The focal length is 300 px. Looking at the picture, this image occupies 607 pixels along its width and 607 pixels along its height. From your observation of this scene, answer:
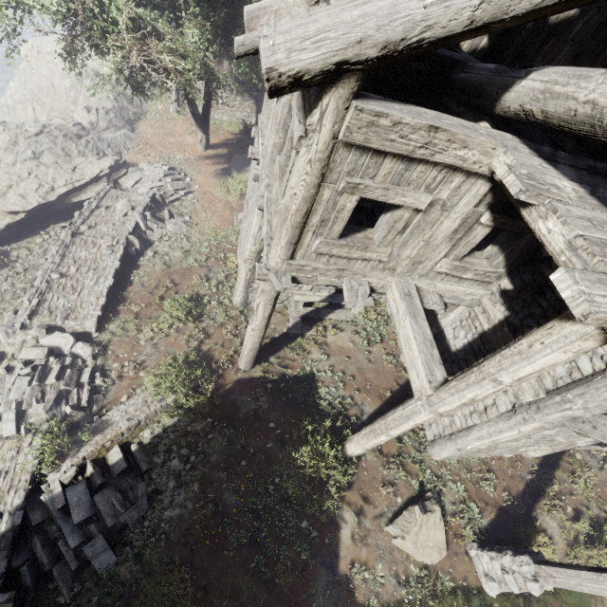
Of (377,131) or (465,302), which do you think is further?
(465,302)

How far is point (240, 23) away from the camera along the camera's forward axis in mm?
10492

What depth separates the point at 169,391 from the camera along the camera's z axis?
7.80m

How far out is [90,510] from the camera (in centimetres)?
630

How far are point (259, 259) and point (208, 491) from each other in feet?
18.8

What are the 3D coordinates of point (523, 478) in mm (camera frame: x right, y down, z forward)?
(5576, 4444, 7707)

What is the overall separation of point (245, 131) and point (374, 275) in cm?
1747

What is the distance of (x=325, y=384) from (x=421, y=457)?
298cm

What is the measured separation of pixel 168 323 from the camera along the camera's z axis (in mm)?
9289

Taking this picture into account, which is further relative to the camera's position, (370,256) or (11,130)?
(11,130)

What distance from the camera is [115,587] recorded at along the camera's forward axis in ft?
19.2

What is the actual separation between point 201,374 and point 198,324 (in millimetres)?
1712

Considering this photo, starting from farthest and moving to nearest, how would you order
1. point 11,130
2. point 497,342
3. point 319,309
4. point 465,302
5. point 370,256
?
1. point 11,130
2. point 319,309
3. point 465,302
4. point 497,342
5. point 370,256

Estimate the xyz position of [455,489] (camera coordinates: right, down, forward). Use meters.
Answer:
(3.65, 4.47, 7.29)

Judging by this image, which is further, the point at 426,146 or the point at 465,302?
the point at 465,302

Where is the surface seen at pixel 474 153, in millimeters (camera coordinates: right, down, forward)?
(2184, -1917, 3871)

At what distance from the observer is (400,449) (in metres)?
7.74

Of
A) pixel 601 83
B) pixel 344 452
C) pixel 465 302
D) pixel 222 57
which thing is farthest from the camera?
pixel 222 57

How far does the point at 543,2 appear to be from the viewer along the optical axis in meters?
2.68

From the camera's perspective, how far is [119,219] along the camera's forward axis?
38.3 ft

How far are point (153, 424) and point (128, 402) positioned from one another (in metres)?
0.89

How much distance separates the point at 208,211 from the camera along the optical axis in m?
13.6

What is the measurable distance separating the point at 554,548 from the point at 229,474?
7.60 m
